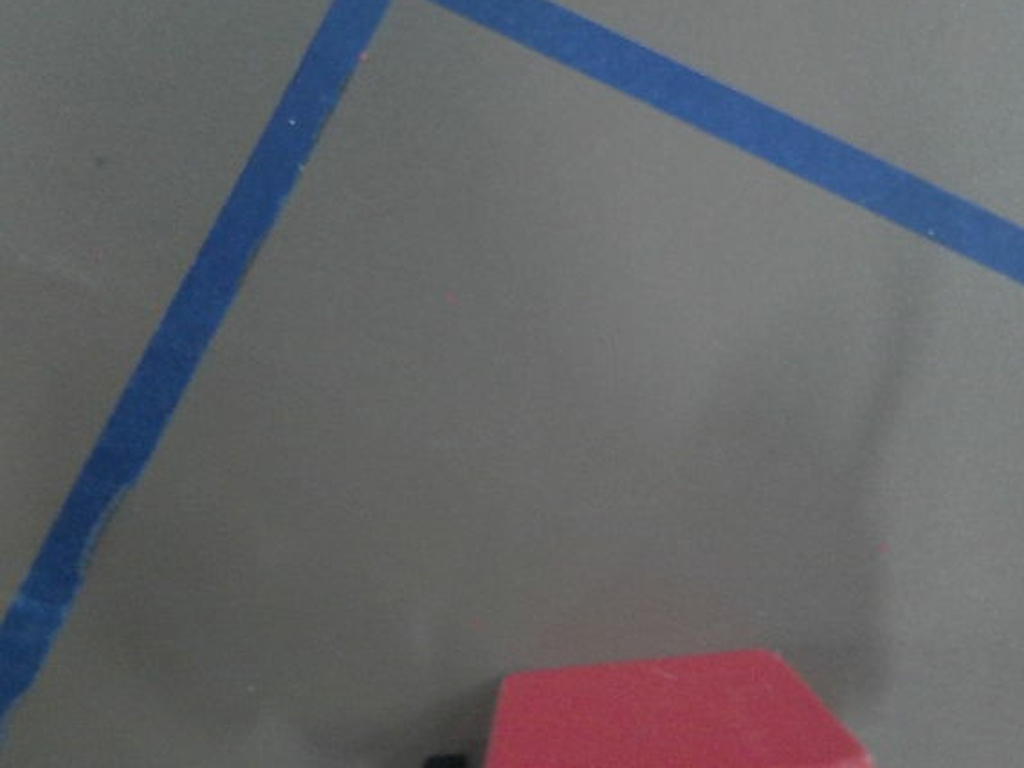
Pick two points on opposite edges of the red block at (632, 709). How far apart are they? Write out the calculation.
Real size ≈ 5.0 cm
Edge pixels: (498, 709), (826, 709)
Size in the image = 826 - 498 = 328 px
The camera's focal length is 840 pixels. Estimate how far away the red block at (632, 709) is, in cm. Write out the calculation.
Distance from the camera = focal length · real size / size in the image = 840 · 5.0 / 328 = 12.8 cm
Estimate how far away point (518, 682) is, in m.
0.14
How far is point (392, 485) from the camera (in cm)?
15.1
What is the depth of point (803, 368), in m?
0.15
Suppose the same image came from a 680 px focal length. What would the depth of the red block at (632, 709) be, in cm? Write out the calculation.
Distance from the camera = focal length · real size / size in the image = 680 · 5.0 / 328 = 10.4 cm
